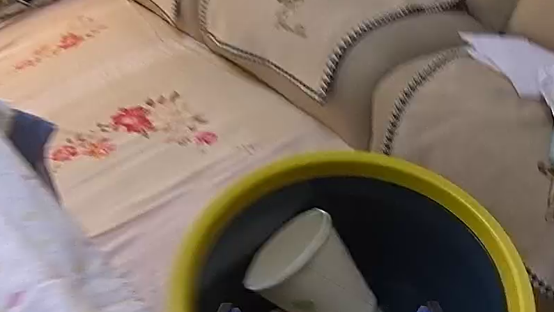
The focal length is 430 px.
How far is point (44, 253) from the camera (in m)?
0.200
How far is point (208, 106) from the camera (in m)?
1.121
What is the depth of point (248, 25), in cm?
106.2
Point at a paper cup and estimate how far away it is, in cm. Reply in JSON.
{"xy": [302, 270], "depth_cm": 29.5}
